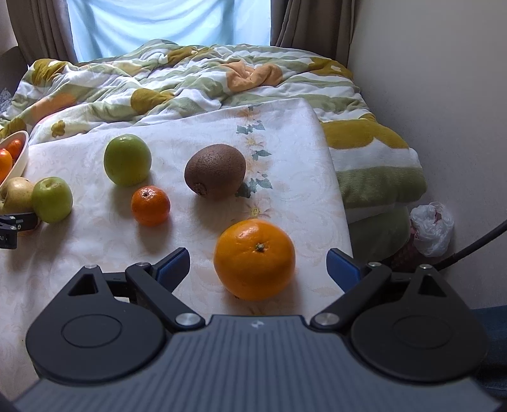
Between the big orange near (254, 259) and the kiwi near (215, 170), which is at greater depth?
the kiwi
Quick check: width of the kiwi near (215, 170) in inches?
2.1 inches
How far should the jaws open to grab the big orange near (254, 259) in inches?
2.1 inches
